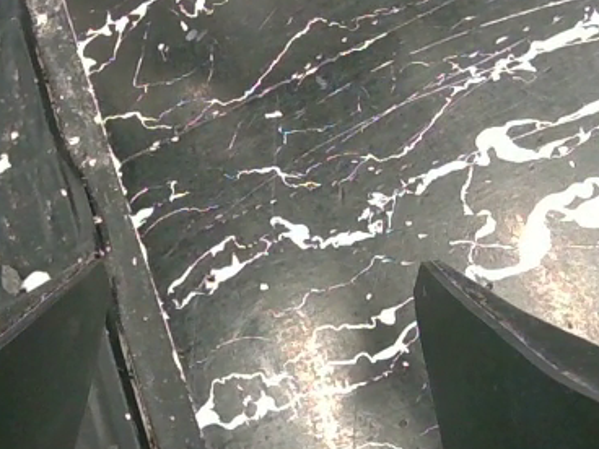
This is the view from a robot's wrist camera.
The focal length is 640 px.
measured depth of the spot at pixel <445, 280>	13.0 cm
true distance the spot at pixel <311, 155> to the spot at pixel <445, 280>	19.0 cm
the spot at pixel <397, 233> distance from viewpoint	29.6 cm
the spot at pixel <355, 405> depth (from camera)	28.7 cm
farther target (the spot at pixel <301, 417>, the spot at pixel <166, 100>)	the spot at pixel <166, 100>
